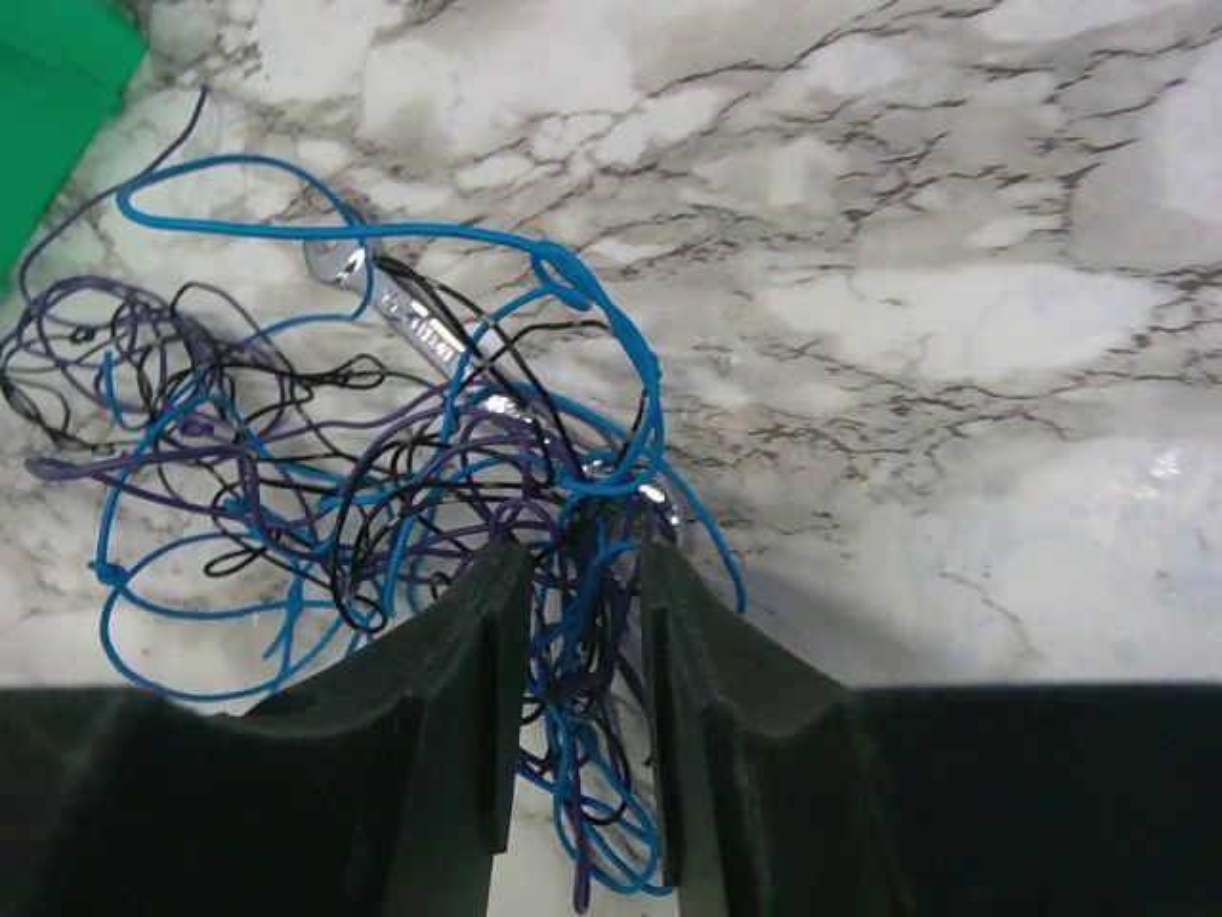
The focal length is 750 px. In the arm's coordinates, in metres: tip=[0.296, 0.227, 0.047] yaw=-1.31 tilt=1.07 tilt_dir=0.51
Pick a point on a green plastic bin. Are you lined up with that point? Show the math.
Green plastic bin: at (69, 52)
Where the gripper would land if lowered vertically: (619, 562)
Error right in the image ≈ -0.199 m
Error up in the image ≈ 0.176 m
Image right, in the arm's axes = (cos(yaw), sin(yaw)) = (cos(-1.31), sin(-1.31)) = (0.258, -0.966)
Image up, in the arm's axes = (-sin(yaw), cos(yaw)) = (0.966, 0.258)
Move = error right × image right + error up × image up = -0.199 × (0.258, -0.966) + 0.176 × (0.966, 0.258) = (0.119, 0.238) m
Target = tip + move = (0.296, 0.227) + (0.119, 0.238) = (0.415, 0.465) m
Length of the move = √(0.119² + 0.238²) = 0.266 m
Lined up (within 0.02 m)? 0.266 ≥ 0.02, so no
